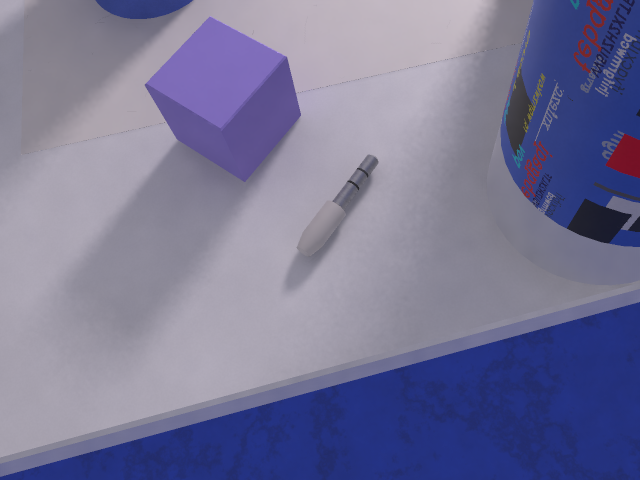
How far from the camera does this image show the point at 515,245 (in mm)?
256

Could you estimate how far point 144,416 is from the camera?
9.74 inches

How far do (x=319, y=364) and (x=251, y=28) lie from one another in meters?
0.181

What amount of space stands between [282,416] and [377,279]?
90.1 cm

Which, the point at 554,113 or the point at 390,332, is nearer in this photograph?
the point at 554,113

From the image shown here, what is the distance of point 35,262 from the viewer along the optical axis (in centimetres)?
28.1

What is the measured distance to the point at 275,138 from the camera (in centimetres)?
28.7

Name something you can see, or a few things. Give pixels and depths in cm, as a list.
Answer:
- plug [334,210]: 26.3 cm

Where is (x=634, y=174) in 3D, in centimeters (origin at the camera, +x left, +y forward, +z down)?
(-8.9, 17.3, -1.9)

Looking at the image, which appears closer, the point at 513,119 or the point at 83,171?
the point at 513,119

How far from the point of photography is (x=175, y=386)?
0.251 metres

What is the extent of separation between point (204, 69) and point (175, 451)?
3.209 ft

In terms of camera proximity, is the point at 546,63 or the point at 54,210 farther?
the point at 54,210

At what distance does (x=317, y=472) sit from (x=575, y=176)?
970 millimetres

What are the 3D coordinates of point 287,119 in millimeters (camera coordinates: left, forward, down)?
(15, 287, -56)

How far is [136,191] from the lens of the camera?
29.0 centimetres

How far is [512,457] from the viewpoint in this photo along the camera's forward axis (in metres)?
1.033

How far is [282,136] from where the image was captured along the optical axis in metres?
0.291
